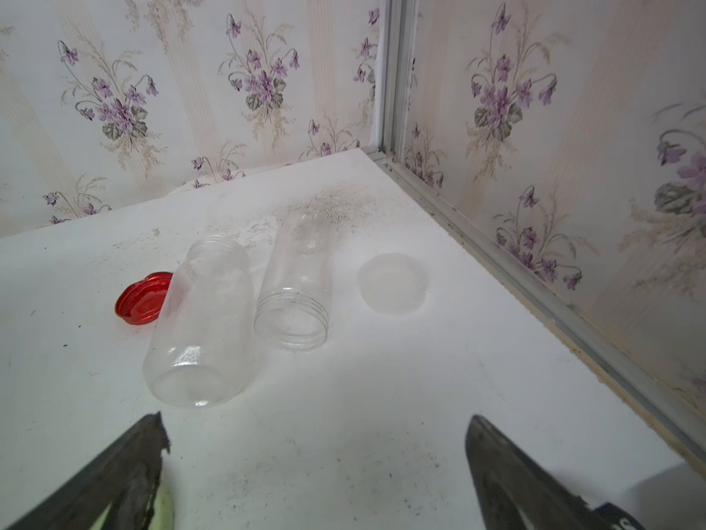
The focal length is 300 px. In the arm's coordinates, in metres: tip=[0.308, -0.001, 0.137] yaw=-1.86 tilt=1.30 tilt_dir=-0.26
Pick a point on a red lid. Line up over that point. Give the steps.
Red lid: pixel (139, 302)
Spot straight below the gripper: (336, 520)
Offset right in the picture ≈ -0.202 m
Offset up in the picture ≈ 0.173 m
Picture right, in the arm's axes = (cos(yaw), sin(yaw)) = (cos(-1.86), sin(-1.86)) = (-0.285, -0.958)
Picture up, in the arm's axes = (-sin(yaw), cos(yaw)) = (0.958, -0.285)
Move = offset right × picture right + offset up × picture up = -0.202 × (-0.285, -0.958) + 0.173 × (0.958, -0.285) = (0.223, 0.144) m
Goal = tip + move = (0.308, -0.001) + (0.223, 0.144) = (0.531, 0.143) m
Length of the move = √(0.223² + 0.144²) = 0.265 m
Lined up before the move (within 0.02 m)? 0.265 ≥ 0.02, so no
